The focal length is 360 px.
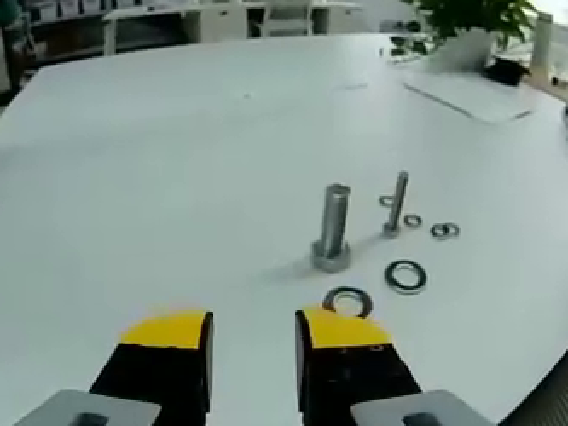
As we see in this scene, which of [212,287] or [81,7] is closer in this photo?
[212,287]

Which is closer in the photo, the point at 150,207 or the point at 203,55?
the point at 150,207

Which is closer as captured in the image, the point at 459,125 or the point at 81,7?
the point at 459,125

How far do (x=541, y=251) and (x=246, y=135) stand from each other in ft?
1.289

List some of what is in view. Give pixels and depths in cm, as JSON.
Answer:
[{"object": "large white table", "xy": [176, 164], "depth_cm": 41.1}, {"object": "washer", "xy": [348, 302], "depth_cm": 25.7}, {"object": "potted plant", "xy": [469, 4], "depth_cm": 76.6}, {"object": "thinner stud", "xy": [396, 203], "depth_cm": 30.0}, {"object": "thicker stud", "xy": [336, 229], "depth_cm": 26.6}]

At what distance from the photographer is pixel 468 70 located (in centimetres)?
87.5

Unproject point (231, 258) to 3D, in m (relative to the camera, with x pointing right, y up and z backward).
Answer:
(-0.042, -0.037, -0.291)

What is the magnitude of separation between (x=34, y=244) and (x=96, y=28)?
5.240 meters

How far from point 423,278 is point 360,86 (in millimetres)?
518

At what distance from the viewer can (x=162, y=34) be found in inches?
159.93

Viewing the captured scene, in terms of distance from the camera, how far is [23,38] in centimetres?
292.6

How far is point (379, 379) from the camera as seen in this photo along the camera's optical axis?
7.9 cm

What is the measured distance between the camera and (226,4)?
269.8 cm

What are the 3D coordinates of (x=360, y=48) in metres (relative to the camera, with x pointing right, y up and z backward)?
(0.253, 0.507, -1.031)

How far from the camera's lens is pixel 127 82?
27.56 inches

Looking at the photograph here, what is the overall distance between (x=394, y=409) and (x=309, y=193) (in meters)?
0.309

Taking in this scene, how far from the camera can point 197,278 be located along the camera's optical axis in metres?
0.271

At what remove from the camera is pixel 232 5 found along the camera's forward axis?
2715 mm
